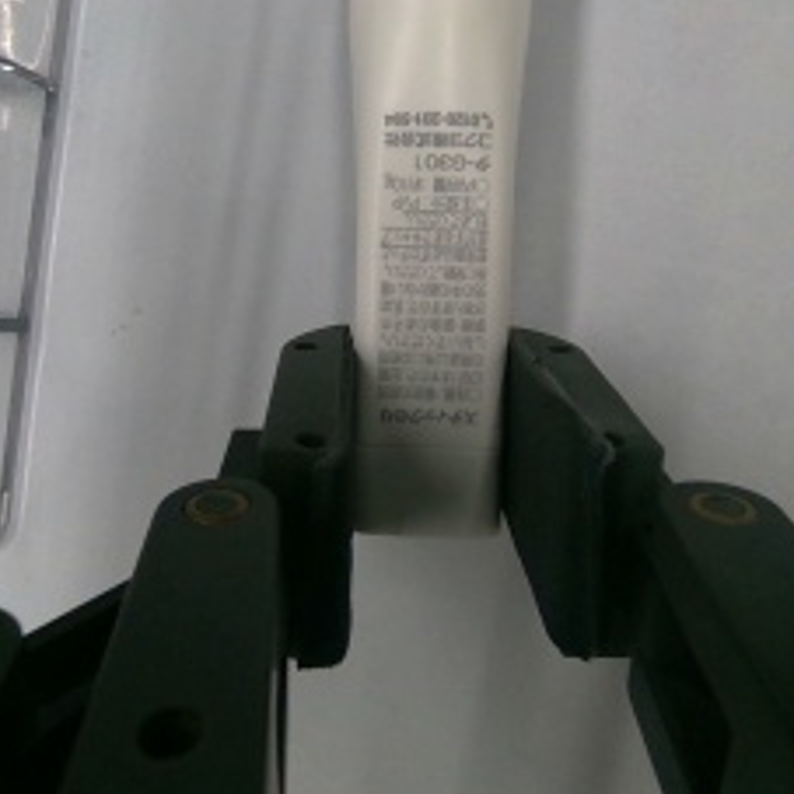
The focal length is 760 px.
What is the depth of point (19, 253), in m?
0.134
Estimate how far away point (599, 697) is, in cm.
11.3
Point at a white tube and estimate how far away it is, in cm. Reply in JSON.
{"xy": [438, 15], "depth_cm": 8.2}
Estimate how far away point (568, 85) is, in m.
0.112
